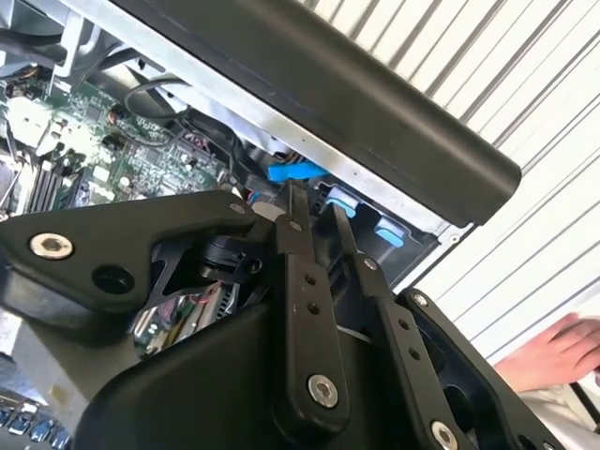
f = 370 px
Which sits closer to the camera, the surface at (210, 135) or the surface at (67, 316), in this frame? surface at (67, 316)
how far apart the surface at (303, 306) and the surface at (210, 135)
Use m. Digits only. 0.261
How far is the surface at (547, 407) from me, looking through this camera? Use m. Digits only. 0.709
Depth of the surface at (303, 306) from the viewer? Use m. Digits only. 0.083
